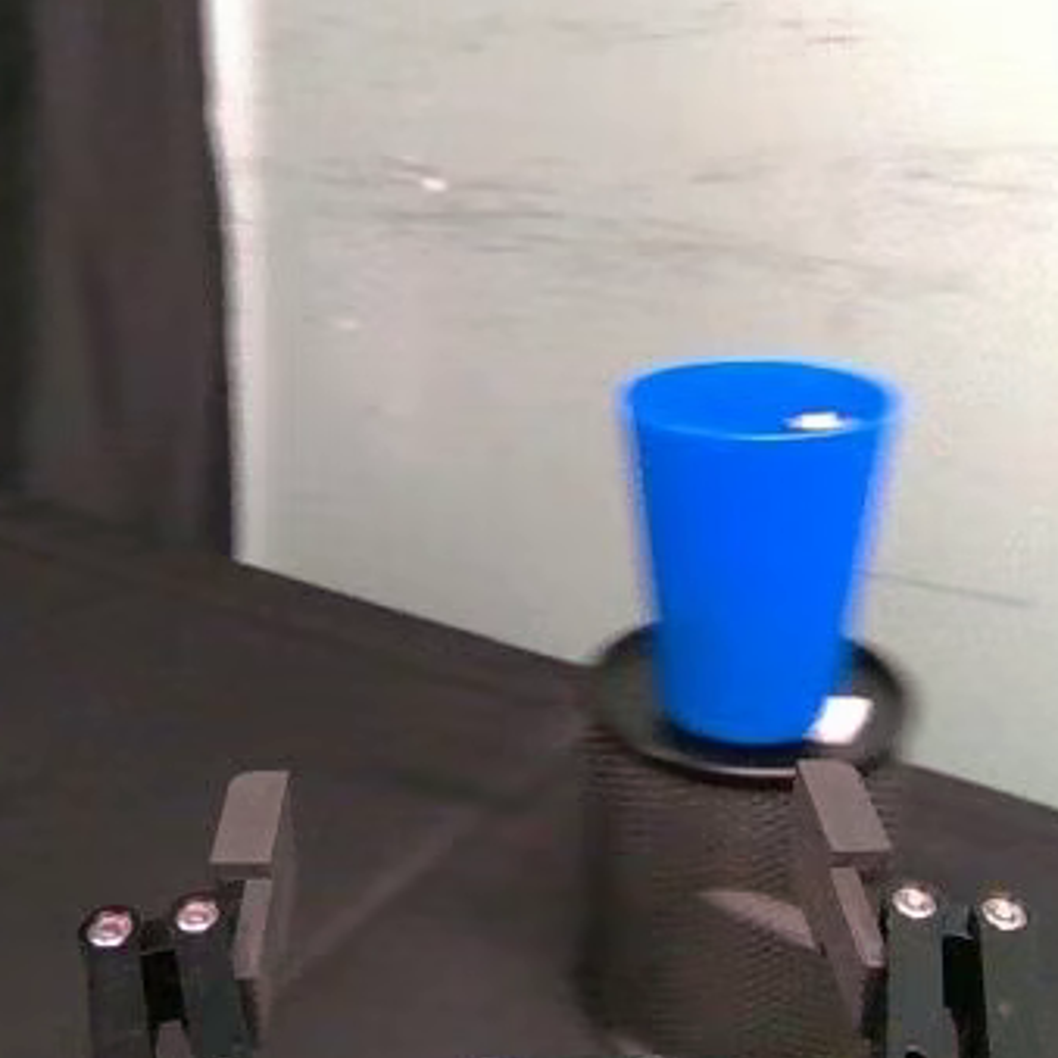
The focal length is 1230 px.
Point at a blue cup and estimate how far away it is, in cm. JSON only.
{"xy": [753, 450], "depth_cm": 26.1}
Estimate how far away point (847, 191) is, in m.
0.735
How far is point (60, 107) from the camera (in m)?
0.910
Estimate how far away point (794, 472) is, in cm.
26.3
